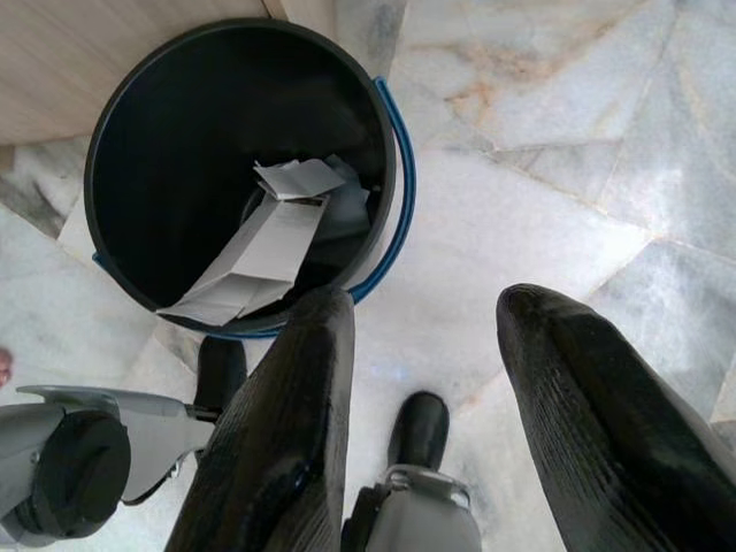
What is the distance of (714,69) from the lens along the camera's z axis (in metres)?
0.604

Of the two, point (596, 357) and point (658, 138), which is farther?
point (658, 138)

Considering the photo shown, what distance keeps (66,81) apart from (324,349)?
0.525 meters

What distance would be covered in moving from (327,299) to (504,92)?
63.6 cm

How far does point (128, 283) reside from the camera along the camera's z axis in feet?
1.300

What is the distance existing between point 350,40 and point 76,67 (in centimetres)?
36.6

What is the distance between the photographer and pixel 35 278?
703mm

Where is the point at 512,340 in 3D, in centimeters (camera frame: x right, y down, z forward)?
(2.9, 1.3, 9.1)

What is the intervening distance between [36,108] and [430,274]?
50.1cm

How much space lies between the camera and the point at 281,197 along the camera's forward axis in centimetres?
55.4

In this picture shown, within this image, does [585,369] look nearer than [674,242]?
Yes

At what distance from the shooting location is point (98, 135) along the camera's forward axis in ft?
1.265

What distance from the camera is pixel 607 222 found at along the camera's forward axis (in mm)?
605

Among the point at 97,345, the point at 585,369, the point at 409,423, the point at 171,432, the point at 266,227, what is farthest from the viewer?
the point at 97,345

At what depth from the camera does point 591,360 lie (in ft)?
0.210

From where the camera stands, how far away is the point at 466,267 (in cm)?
61.9

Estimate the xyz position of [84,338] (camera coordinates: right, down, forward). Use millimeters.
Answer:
(-416, 96, 682)

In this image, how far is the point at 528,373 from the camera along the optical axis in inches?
3.24

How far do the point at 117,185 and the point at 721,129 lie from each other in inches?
28.15

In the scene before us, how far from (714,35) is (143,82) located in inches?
27.50

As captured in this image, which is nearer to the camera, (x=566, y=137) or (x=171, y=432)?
(x=171, y=432)

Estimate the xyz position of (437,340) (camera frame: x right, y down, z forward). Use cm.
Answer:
(9.4, 8.9, 61.6)

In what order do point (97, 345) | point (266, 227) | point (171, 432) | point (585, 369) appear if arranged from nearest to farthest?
point (585, 369)
point (171, 432)
point (266, 227)
point (97, 345)
